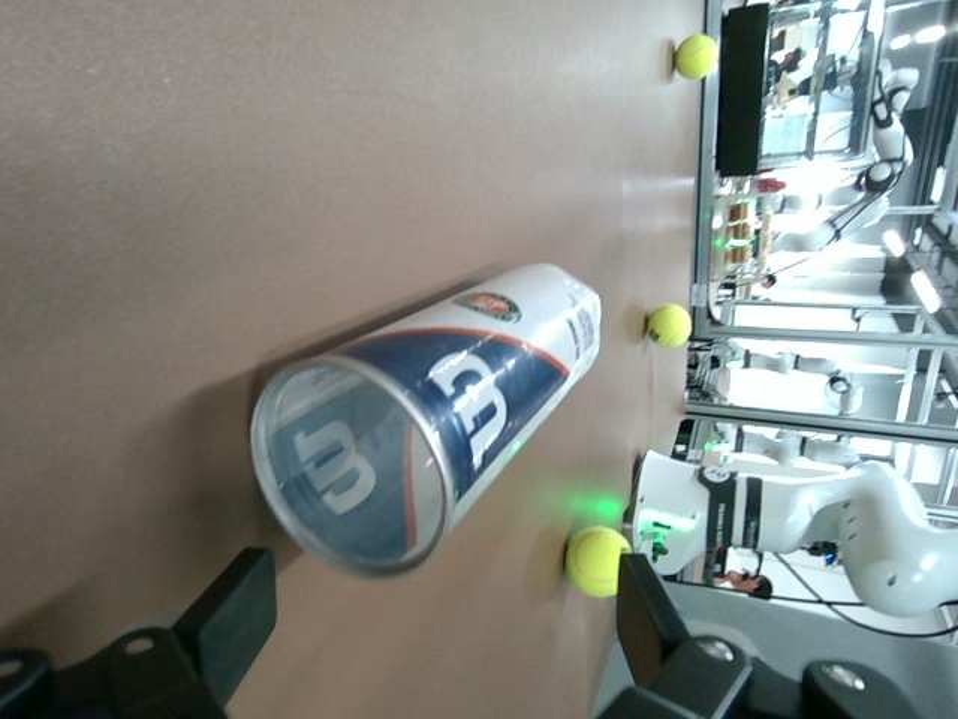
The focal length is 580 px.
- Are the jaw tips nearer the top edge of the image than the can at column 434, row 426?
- No.
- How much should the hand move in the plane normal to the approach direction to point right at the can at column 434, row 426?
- The move is 4mm left and 44mm up.
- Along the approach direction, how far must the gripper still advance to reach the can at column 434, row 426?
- 11mm along the approach axis.
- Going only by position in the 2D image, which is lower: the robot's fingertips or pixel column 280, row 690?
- Pixel column 280, row 690 is lower in the 2D image.
